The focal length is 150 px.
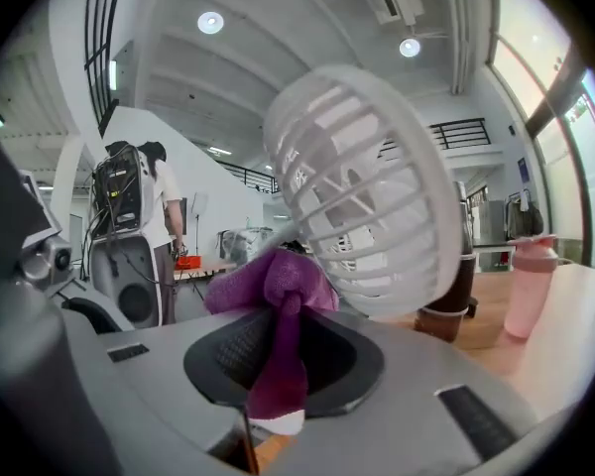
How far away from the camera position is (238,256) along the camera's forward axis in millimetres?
1903

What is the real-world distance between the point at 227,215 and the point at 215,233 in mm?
490

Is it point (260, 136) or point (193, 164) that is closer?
point (193, 164)

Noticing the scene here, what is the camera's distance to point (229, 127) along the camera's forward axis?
195.48 inches

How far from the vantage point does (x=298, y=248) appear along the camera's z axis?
2.64m

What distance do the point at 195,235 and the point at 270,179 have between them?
449.4cm

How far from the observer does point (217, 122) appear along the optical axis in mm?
4554

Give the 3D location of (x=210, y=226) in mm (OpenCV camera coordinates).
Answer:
(-1729, -216, 2708)

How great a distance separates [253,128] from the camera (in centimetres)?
523.7

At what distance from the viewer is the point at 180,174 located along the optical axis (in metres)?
2.23

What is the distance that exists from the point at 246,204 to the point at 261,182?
2803mm

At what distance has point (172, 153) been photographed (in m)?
2.05

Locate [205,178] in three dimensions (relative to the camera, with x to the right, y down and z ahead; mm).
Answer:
(-1898, -1238, 2648)

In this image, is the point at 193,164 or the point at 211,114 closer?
the point at 193,164

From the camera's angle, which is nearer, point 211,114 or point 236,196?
point 236,196

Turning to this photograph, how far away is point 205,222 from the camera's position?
8.610 feet

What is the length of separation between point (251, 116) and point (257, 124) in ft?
1.50

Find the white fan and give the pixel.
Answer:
(374, 217)
